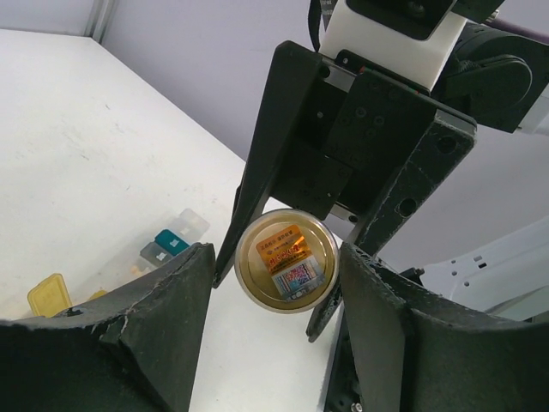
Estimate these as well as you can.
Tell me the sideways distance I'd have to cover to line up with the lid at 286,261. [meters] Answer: Right: 0.005 m.
